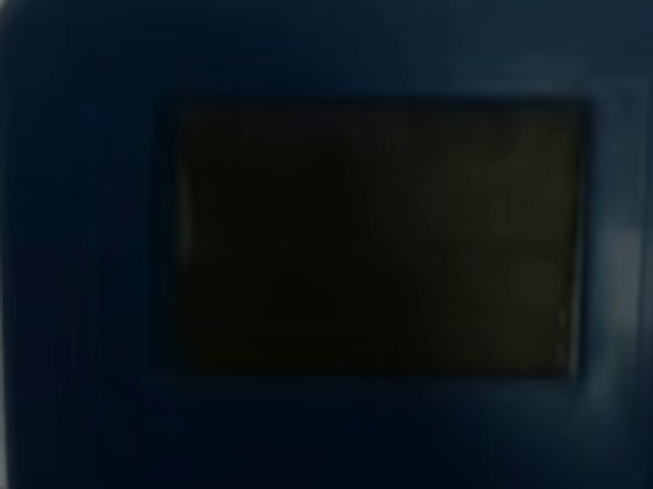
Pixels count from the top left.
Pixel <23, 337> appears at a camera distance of 10.1 centimetres.
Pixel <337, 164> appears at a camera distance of 10.0 centimetres.
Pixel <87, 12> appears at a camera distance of 9.8 centimetres.
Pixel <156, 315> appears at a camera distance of 10.1 centimetres.
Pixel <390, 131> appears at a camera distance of 9.9 centimetres.
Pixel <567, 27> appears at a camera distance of 9.9 centimetres.
